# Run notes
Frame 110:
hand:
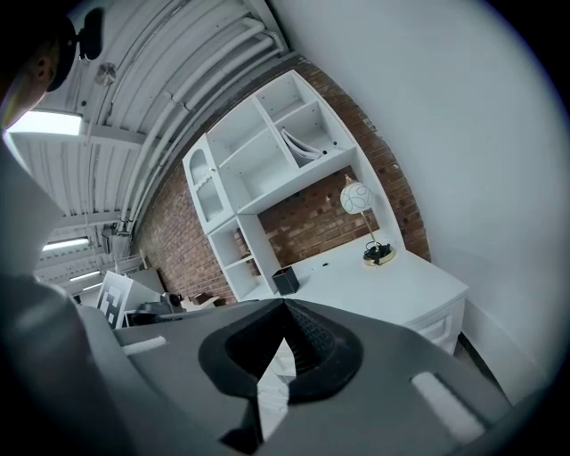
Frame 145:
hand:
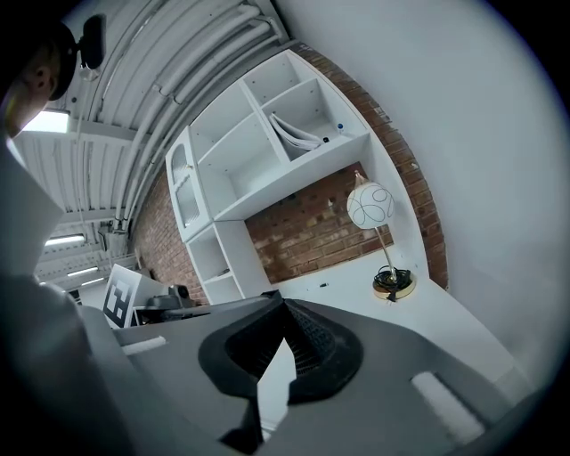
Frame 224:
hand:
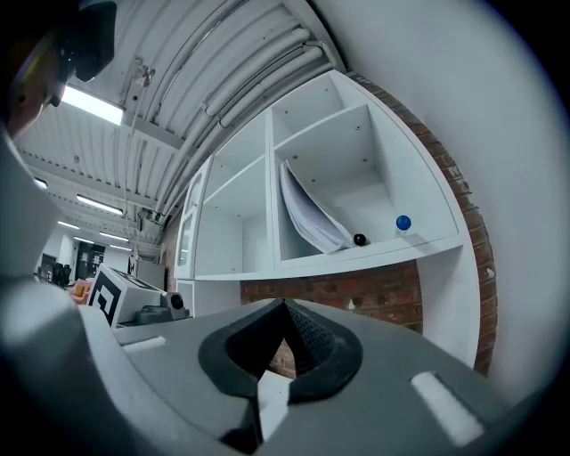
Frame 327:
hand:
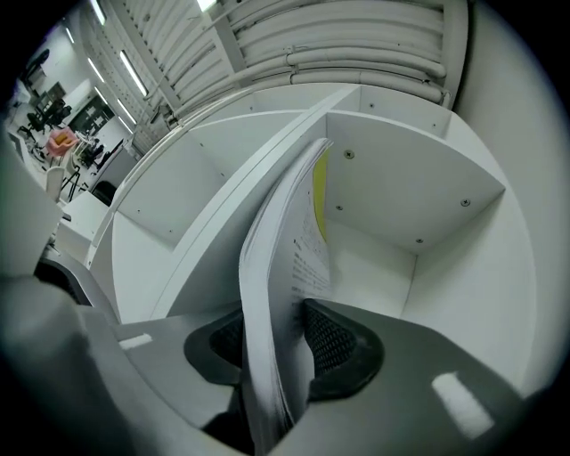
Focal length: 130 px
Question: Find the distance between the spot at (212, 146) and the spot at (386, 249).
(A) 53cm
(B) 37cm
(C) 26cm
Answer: (A)

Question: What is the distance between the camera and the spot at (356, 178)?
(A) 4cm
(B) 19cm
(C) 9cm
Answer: (B)

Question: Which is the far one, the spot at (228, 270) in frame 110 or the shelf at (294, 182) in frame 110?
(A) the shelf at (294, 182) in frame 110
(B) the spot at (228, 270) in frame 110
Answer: (B)

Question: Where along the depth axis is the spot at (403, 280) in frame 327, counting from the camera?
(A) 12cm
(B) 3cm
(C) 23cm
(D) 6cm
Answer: (C)

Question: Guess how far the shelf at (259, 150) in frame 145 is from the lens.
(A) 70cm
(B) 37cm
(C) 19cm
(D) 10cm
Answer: (A)

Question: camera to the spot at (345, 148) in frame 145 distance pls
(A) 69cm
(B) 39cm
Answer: (B)

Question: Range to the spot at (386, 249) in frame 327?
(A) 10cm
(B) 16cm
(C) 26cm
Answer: (C)

